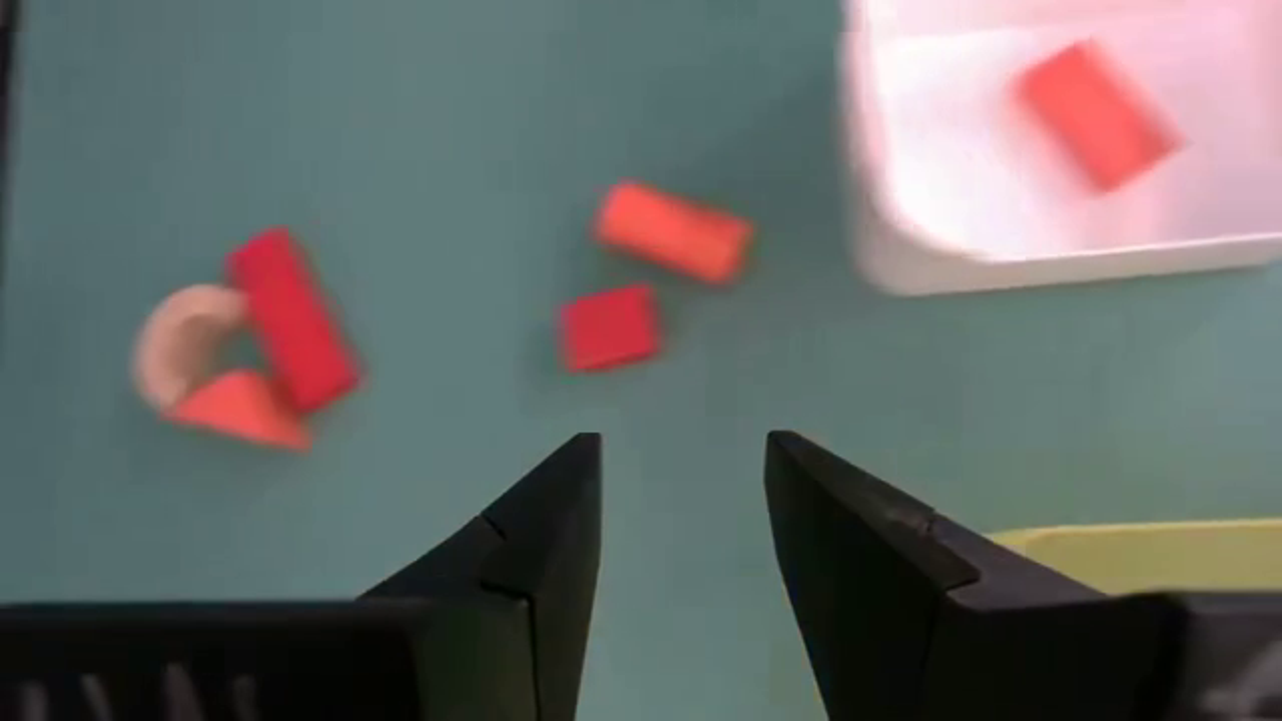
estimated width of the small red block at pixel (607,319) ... 4 centimetres
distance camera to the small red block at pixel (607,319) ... 28 centimetres
